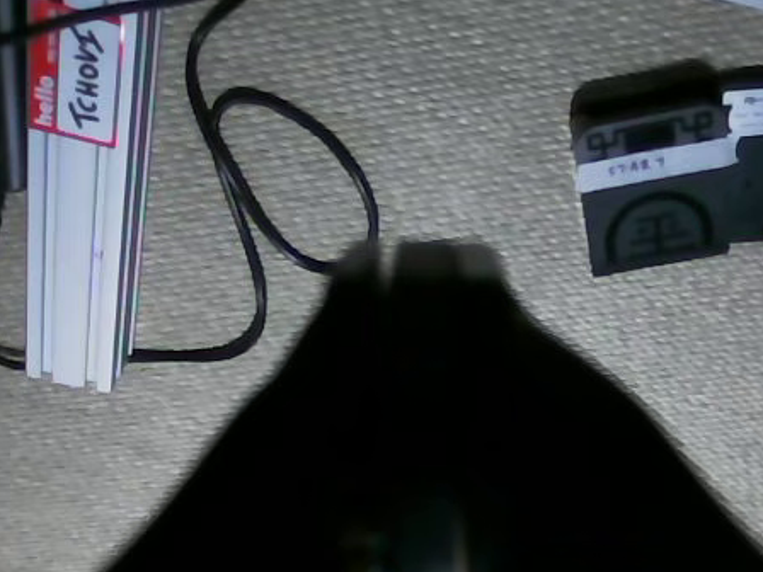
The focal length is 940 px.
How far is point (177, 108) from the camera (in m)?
0.60
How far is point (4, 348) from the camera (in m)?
0.73
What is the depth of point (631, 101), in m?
0.56
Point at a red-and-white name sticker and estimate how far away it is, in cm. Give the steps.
Position in the image: (79, 55)
Endpoints: (69, 137), (79, 24)
Apparent size = √((79 − 69)² + (137 − 24)²) = 113 px
Physical size ≈ 6.6 cm
Distance = focal length × physical size / apparent size = 940 × 6.6 / 113 = 54.9 cm
